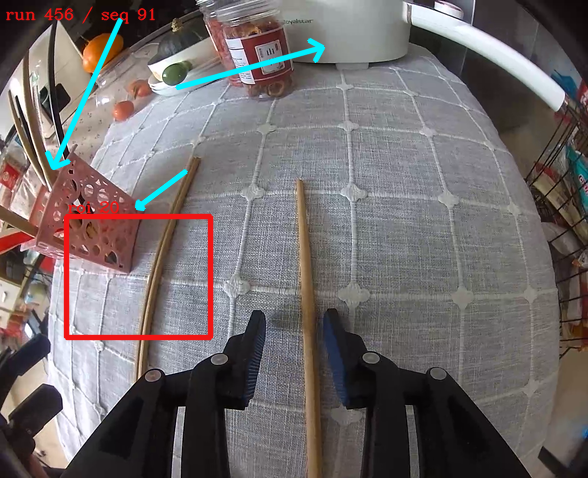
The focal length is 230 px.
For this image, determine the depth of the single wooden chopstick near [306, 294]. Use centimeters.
~12.7 cm
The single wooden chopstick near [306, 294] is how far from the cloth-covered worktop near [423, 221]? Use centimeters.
~8.9 cm
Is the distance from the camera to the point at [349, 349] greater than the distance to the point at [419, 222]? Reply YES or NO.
NO
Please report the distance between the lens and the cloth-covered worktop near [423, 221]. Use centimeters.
~12.9 cm
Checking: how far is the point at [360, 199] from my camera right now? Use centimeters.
~14.1 cm
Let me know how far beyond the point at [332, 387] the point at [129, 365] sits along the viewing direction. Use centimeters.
~2.1 cm
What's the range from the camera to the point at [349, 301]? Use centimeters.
~12.2 cm
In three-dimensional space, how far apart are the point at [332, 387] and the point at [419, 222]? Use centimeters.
~11.4 cm
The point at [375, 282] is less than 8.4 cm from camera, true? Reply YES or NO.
NO
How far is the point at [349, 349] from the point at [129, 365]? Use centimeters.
~16.8 cm
